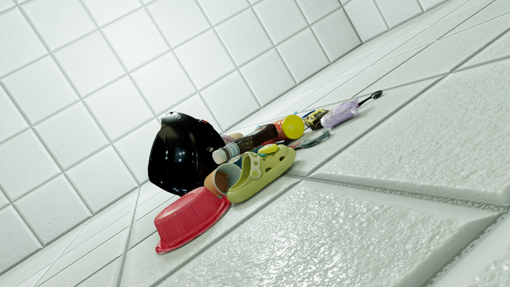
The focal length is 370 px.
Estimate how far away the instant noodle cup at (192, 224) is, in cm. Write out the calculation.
Edge pixels: (155, 251), (228, 200)
Actual size across the view: about 19.7 cm
Size in pixels = sqrt((228 - 155)^2 + (251 - 200)^2) = 89 px
Distance = focal length * actual size / size in pixels = 370 * 19.7 / 89 = 81.9 cm
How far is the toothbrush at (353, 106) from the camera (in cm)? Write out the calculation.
Edge pixels: (321, 124), (382, 92)
Actual size across the view: about 18.4 cm
Size in pixels = sqrt((382 - 321)^2 + (124 - 92)^2) = 69 px
Distance = focal length * actual size / size in pixels = 370 * 18.4 / 69 = 98.7 cm
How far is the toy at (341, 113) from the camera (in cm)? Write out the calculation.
Edge pixels: (321, 124), (358, 104)
Actual size across the view: about 10.6 cm
Size in pixels = sqrt((358 - 321)^2 + (124 - 104)^2) = 42 px
Distance = focal length * actual size / size in pixels = 370 * 10.6 / 42 = 93.4 cm
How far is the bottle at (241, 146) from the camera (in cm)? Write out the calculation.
Edge pixels: (213, 159), (276, 128)
Actual size across the view: about 18.7 cm
Size in pixels = sqrt((276 - 213)^2 + (159 - 128)^2) = 70 px
Distance = focal length * actual size / size in pixels = 370 * 18.7 / 70 = 98.8 cm
